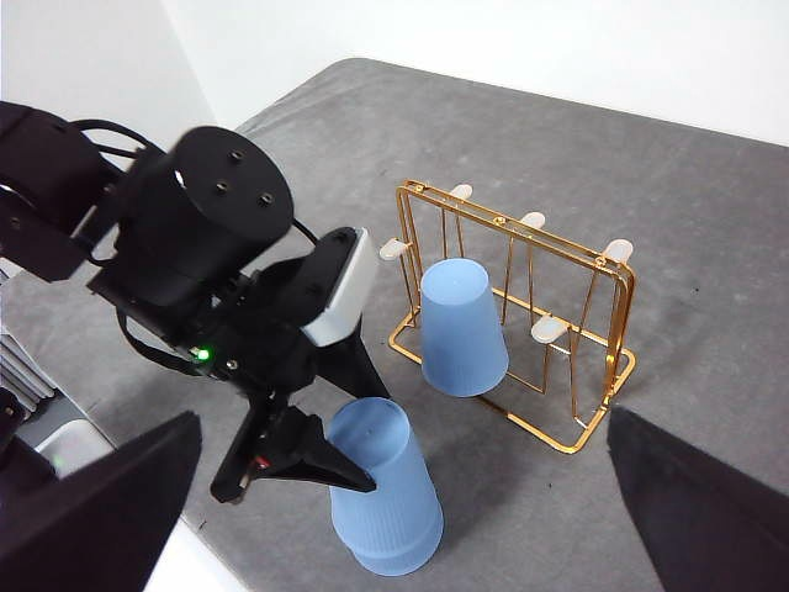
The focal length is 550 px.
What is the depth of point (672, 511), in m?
0.10
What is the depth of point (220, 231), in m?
0.25
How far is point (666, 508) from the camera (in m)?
0.10
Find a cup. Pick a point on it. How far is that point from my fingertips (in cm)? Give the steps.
Where the fingertips would meet: at (408, 427), depth ≈ 12.3 cm
Cup: at (390, 527), depth ≈ 37.8 cm
Forward = object depth - fingertip depth = 37.8 - 12.3 = 25.5 cm
Right of the fingertips ≈ -1.1 cm
Down from the fingertips ≈ 12.9 cm
Straight-line distance = √(forward² + right² + down²) = √(25.5² + (-1.1)² + 12.9²) = 28.6 cm
